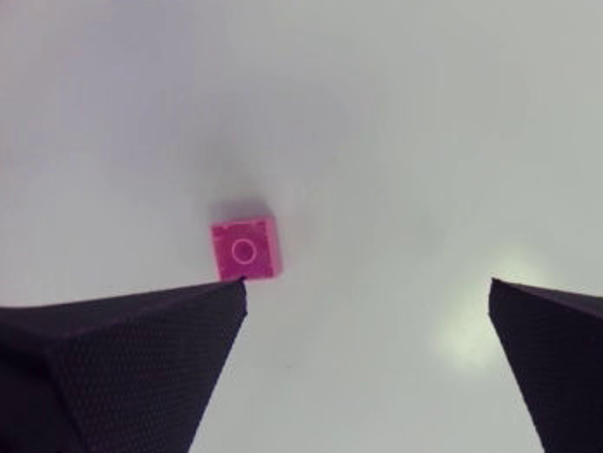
Guess how far the spot at pixel (103, 275) is from the lens. (in inches) Round it. Say it as you would aloud.
ten inches
What is the distance between the spot at pixel (146, 368) and the spot at pixel (305, 196), measured point to point in inches? Round it. Say it as you would aloud.
six inches
Can you tell how far the spot at pixel (399, 44) is from the camera in inches? Round it. Say it as you would aloud.
eight inches
Find the depth of the spot at pixel (184, 266). (in inches) Round it. Say it as you would aloud.
nine inches
how far away is the spot at pixel (399, 44) from the spot at pixel (103, 275)
(in inches) Round it. Say it as you would aloud.
nine inches
